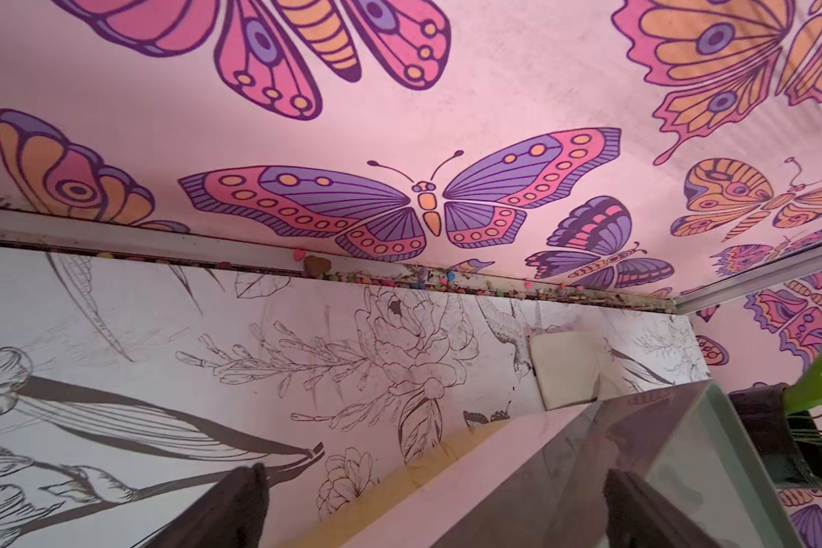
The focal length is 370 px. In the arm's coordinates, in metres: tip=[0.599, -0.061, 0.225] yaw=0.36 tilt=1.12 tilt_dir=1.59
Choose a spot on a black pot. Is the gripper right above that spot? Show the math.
Black pot: at (795, 462)
Spot straight below the gripper: (258, 508)
Offset right in the picture ≈ 0.428 m
Offset up in the picture ≈ 0.036 m
Picture right, in the arm's axes = (cos(yaw), sin(yaw)) = (cos(0.36), sin(0.36)) = (0.936, 0.352)
Picture up, in the arm's axes = (-sin(yaw), cos(yaw)) = (-0.352, 0.936)
Move = offset right * picture right + offset up * picture up = 0.428 * (0.936, 0.352) + 0.036 * (-0.352, 0.936) = (0.388, 0.184) m
Goal = tip + move = (0.599, -0.061) + (0.388, 0.184) = (0.987, 0.123) m
Distance to move = sqrt(0.388^2 + 0.184^2) = 0.429 m
Lined up (within 0.02 m)? 0.429 >= 0.02, so no
